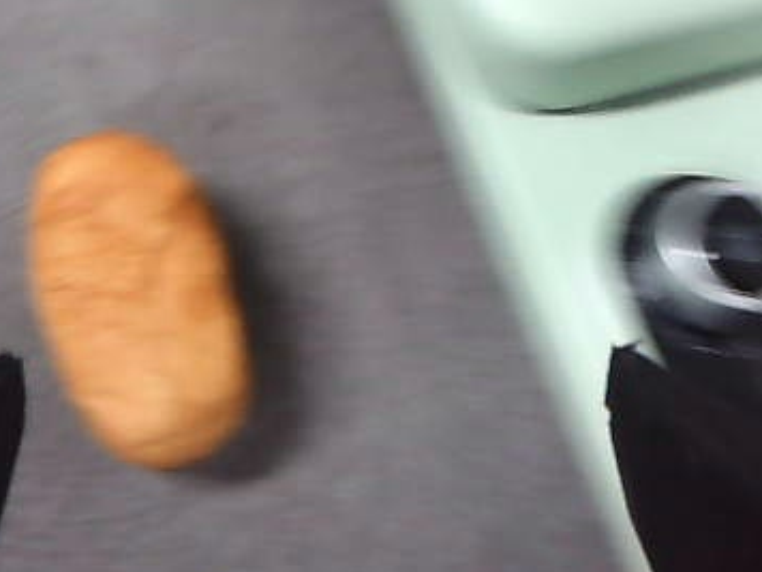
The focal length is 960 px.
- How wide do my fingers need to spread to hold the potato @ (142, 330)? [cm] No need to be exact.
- 5 cm
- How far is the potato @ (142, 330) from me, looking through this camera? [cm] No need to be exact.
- 25 cm
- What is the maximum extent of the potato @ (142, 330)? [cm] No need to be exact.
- 9 cm
